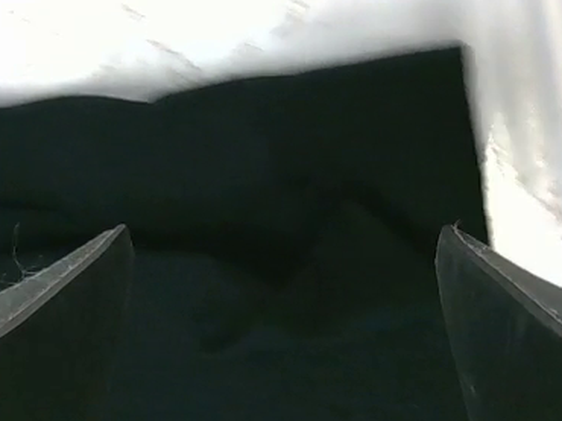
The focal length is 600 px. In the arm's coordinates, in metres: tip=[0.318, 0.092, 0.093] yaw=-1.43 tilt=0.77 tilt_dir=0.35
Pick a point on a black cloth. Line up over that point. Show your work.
Black cloth: at (284, 392)
Where the gripper would land: (327, 194)
Offset right in the image ≈ -0.019 m
Offset up in the image ≈ -0.083 m
Image right, in the arm's axes = (cos(yaw), sin(yaw)) = (cos(-1.43), sin(-1.43)) = (0.140, -0.990)
Image up, in the arm's axes = (-sin(yaw), cos(yaw)) = (0.990, 0.140)
Move = offset right * image right + offset up * image up = -0.019 * (0.140, -0.990) + (-0.083) * (0.990, 0.140) = (-0.085, 0.007) m
Goal = tip + move = (0.318, 0.092) + (-0.085, 0.007) = (0.233, 0.099) m
Length of the move = sqrt((-0.085)^2 + 0.007^2) = 0.085 m
Already lined up (within 0.02 m)? 0.085 >= 0.02, so no
